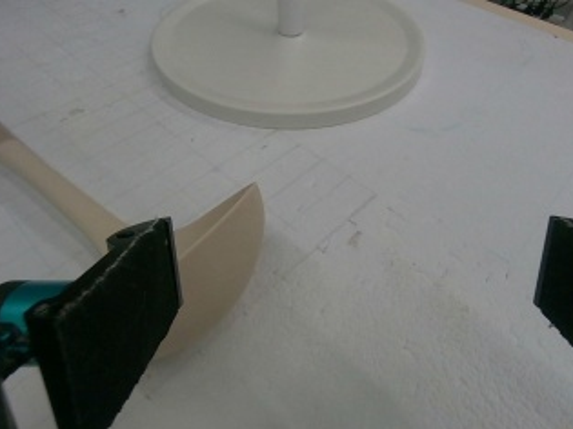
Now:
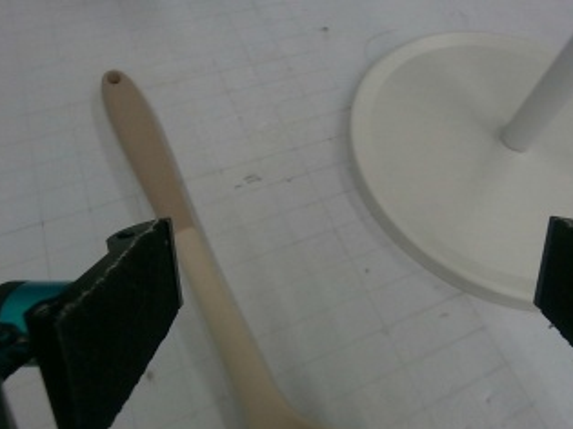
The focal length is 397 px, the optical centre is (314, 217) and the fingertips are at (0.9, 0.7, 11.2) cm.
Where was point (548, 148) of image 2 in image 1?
[316, 28]
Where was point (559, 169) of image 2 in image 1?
[329, 40]
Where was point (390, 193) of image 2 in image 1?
[196, 83]
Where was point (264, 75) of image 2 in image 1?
[72, 49]
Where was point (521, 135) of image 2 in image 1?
[289, 21]
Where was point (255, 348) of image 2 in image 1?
[102, 209]
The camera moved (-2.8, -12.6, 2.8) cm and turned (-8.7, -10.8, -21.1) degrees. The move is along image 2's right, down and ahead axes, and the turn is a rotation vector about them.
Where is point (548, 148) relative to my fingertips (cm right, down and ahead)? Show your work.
Same point in image 1: (316, 28)
Lens distortion: small
Without the rotation = (316, 28) rotated by (8.7, 10.8, 21.1) degrees = (484, -30)
Disparity in y = -30 − 148 = -178 px
Pixels from centre = -30 − 217 = -247 px
Depth = (focal length × move down − pixels from centre × move ahead) / disparity = (397 × (-12.6) − (-247) × 2.8) / (-178) = (-5002.2 − (-691.6)) / (-178) = -4310.6 / (-178) = 24.2 cm
Right of the camera ≈ 14.4 cm
Down from the camera ≈ -4.3 cm
Offset = (right, down, depth) − fingertips = (14.4, -4.3, 24.2) − (0.9, 0.7, 11.2) = (13.5, -5.0, 13.0) cm
Between the fingers? no
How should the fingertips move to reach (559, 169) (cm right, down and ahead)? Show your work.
Same point in image 1: (329, 40)
Lens distortion: small
Without the rotation = (329, 40) rotated by (8.7, 10.8, 21.1) degrees = (492, -12)
Disparity in y = -12 − 169 = -181 px
Pixels from centre = -12 − 217 = -229 px
Depth = (focal length × move down − pixels from centre × move ahead) / disparity = (397 × (-12.6) − (-229) × 2.8) / (-181) = (-5002.2 − (-641.2)) / (-181) = -4361 / (-181) = 24.1 cm
Right of the camera = (x − centre x) × depth / focal length = (559 − 314) × 24.1 / 397 = 14.9 cm
Down from the camera = (y − centre y) × depth / focal length = (169 − 217) × 24.1 / 397 = -2.9 cm
Offset = (right, down, depth) − fingertips = (14.9, -2.9, 24.1) − (0.9, 0.7, 11.2) = (14.0, -3.6, 12.9) cm
Between the fingers? no
